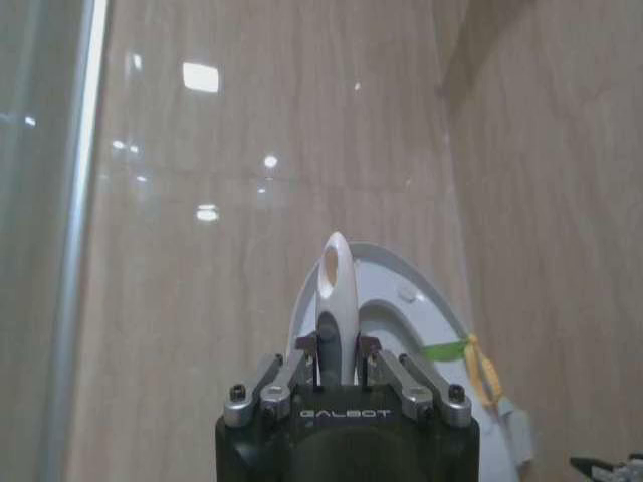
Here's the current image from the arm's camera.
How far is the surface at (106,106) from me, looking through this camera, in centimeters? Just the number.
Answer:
82.7
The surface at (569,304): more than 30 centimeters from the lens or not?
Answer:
yep
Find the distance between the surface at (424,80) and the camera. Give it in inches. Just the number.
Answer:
46.9
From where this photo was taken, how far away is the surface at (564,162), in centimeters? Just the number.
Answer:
75.6
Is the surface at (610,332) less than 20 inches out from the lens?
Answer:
nope
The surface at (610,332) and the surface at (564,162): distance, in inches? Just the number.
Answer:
11.8
